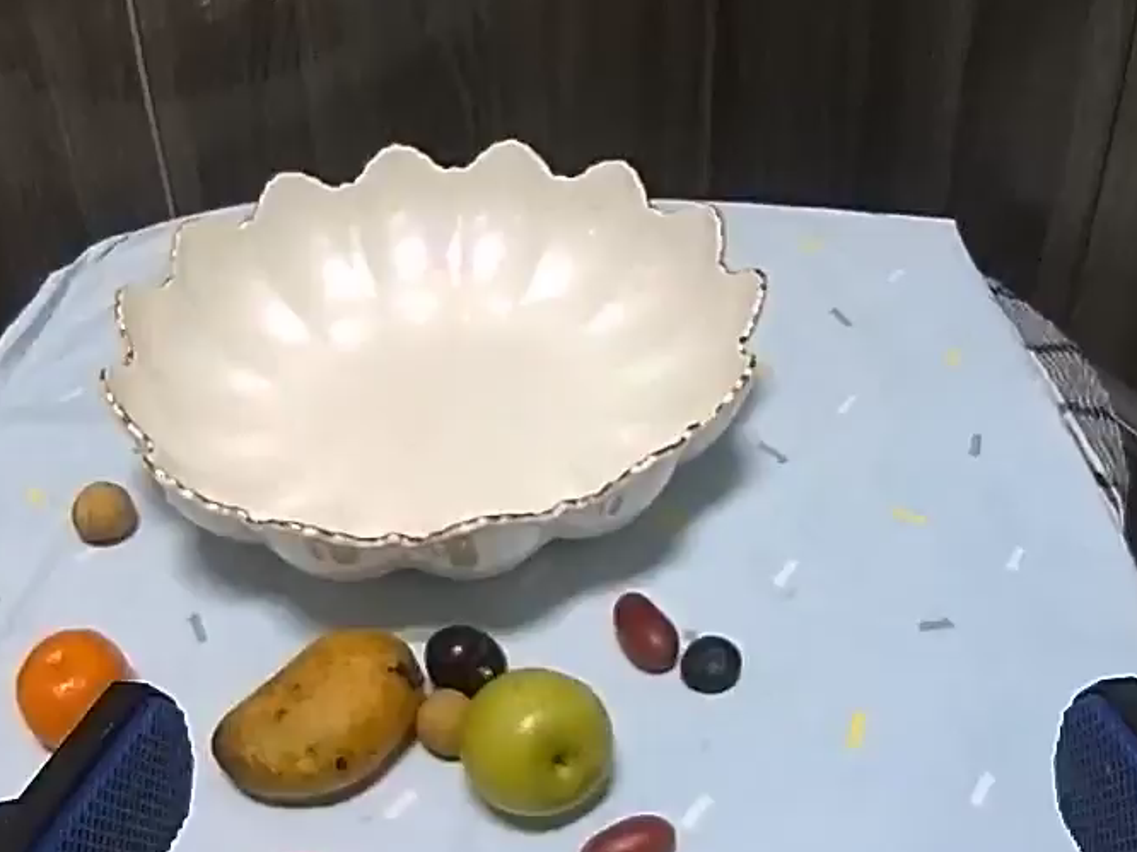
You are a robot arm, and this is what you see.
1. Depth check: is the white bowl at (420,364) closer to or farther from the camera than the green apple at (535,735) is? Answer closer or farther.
farther
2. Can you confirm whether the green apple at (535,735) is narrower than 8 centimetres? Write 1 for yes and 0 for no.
1
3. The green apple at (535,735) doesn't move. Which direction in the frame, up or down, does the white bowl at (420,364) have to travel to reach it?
down
